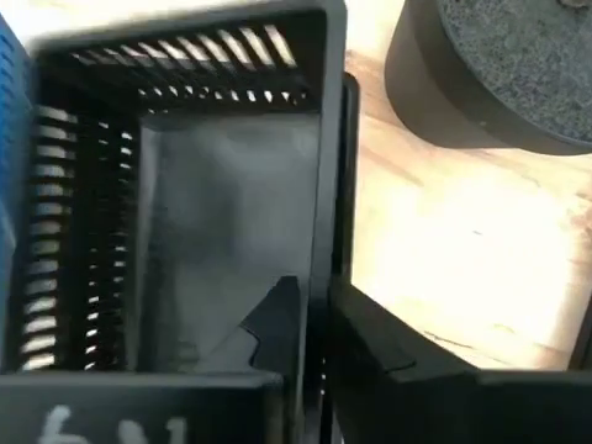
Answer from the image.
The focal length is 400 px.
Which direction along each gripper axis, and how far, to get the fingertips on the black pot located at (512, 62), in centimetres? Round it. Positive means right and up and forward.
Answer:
+7, +6, +5
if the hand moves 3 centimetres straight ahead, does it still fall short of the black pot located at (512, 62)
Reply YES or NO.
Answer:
YES
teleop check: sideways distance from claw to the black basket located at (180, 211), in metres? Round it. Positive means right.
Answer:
-0.05
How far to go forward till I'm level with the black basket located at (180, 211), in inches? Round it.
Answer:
3
